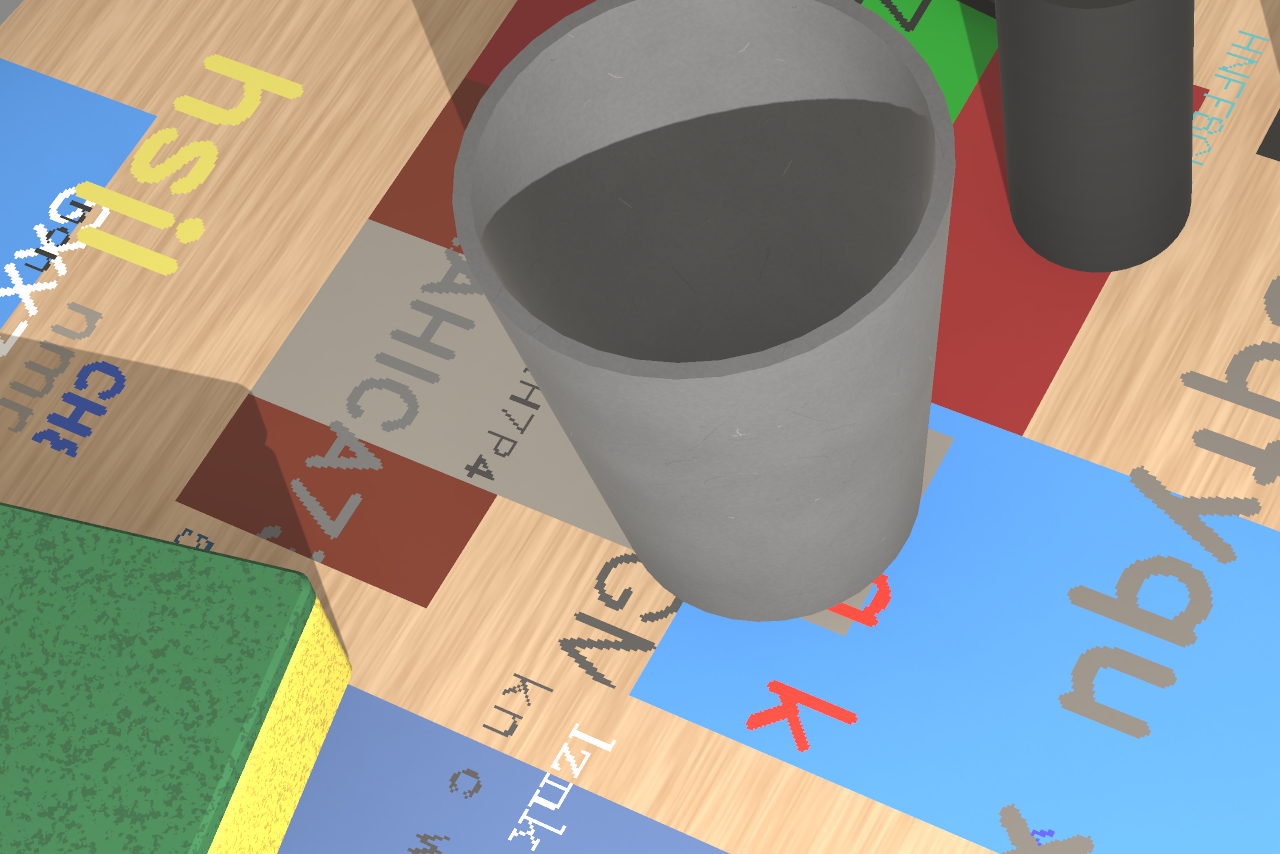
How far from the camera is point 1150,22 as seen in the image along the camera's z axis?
50.7 centimetres

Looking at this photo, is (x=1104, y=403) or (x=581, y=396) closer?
(x=581, y=396)

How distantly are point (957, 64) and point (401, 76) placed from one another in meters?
0.116

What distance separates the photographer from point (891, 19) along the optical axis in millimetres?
607

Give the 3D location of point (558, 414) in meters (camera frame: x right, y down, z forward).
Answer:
(-0.014, -0.002, 0.491)

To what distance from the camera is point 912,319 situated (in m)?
0.465

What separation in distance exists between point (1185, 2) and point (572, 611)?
0.507 ft

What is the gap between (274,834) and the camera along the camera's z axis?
52.1cm

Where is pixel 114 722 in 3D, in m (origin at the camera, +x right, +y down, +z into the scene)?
(-0.090, 0.050, 0.506)

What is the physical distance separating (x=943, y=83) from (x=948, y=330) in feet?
0.196

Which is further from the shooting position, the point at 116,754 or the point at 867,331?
the point at 116,754

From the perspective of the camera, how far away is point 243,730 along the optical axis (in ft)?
1.645

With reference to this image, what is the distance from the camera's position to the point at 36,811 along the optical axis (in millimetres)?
499

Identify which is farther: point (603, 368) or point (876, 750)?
point (876, 750)

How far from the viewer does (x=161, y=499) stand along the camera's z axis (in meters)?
0.571

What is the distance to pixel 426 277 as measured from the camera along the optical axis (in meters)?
0.589

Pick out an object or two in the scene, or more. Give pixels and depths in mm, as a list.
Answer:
- cup [720, 250]: 537 mm

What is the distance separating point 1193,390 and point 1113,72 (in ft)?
0.222
